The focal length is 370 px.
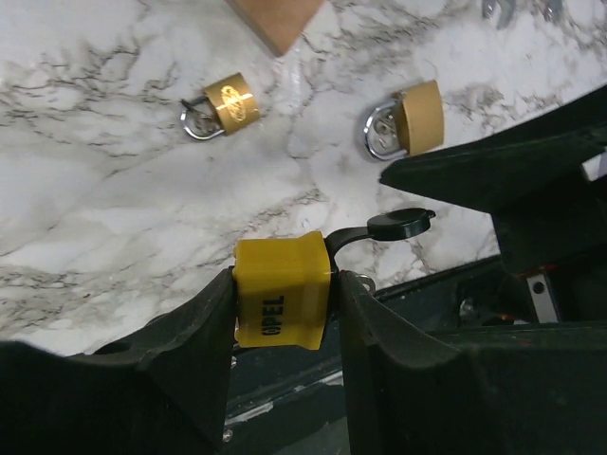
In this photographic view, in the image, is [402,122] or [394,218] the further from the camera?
[402,122]

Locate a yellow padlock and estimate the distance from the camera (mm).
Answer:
(282, 289), 133 mm

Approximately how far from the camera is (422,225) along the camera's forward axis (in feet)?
0.431

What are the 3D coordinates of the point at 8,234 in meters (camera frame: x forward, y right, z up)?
(0.227, -0.184, -0.002)

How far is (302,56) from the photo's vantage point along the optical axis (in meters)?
0.304

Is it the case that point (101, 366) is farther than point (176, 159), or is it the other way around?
point (176, 159)

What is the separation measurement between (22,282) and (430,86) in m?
0.374

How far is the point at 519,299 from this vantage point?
19.19 inches

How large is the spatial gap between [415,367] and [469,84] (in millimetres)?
439

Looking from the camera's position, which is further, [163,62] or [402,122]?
[402,122]

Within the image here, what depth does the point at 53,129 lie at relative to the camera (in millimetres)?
228

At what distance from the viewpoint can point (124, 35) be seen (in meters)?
0.237

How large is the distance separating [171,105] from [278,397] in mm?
280

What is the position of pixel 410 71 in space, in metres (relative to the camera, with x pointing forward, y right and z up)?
(0.366, 0.103, 0.159)

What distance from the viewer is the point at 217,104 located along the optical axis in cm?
26.4

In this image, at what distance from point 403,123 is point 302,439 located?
0.341m

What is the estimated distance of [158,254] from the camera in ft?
0.910

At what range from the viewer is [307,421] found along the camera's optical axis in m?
0.389
